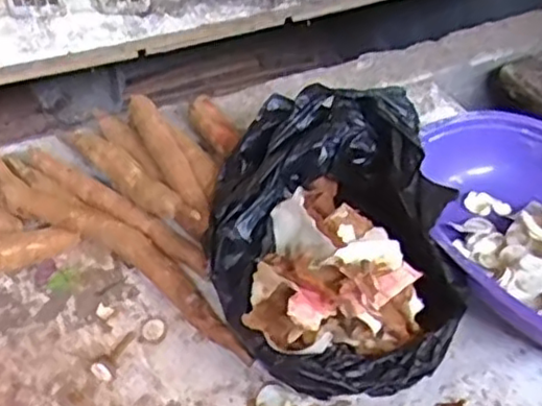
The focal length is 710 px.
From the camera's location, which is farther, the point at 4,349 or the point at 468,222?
the point at 468,222

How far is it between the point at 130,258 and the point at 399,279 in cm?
24.9

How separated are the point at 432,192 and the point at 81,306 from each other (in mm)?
336

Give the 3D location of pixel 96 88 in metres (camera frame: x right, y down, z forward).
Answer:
(-0.406, -0.267, 1.632)

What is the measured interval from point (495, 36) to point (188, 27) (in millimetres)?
397

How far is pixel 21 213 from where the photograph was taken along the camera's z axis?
687 millimetres

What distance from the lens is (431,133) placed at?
0.738 meters

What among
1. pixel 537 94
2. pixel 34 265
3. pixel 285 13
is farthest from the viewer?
pixel 285 13

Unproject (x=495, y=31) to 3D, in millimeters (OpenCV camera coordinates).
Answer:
(290, -222, 935)

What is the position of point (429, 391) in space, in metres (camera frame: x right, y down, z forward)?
(0.128, 0.152, 0.587)

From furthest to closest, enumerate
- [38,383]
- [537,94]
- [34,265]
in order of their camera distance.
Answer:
[537,94], [34,265], [38,383]

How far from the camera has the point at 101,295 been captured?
2.167 feet

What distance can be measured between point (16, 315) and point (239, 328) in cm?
22.0

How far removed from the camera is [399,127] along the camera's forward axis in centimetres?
67.5

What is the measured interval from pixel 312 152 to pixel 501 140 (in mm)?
206

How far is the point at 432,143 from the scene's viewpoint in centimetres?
74.6

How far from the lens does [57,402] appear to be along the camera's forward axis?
1.898 feet

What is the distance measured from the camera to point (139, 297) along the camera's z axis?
658 millimetres

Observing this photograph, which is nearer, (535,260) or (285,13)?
(535,260)

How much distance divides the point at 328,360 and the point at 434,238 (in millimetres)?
146

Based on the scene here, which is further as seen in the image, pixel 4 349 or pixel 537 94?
pixel 537 94

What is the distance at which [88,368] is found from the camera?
60.1cm

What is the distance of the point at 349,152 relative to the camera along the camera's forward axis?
0.682 m
